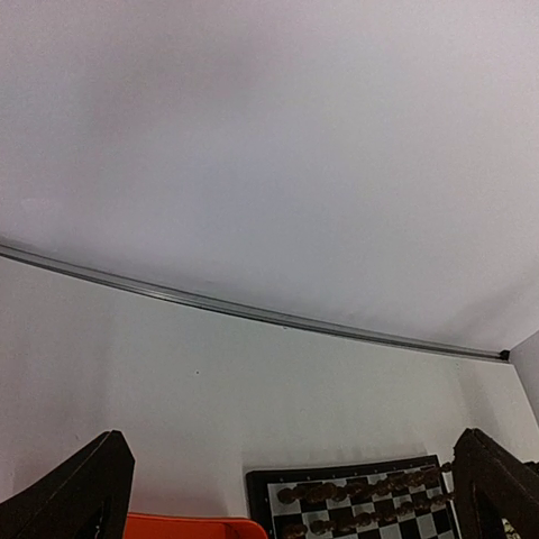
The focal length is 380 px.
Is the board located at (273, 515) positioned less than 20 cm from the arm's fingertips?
no

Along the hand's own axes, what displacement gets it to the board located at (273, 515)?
1.7 cm left; 25.5 cm down; 11.2 cm forward

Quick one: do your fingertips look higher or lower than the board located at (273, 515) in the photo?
higher

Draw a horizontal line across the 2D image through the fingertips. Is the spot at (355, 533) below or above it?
below

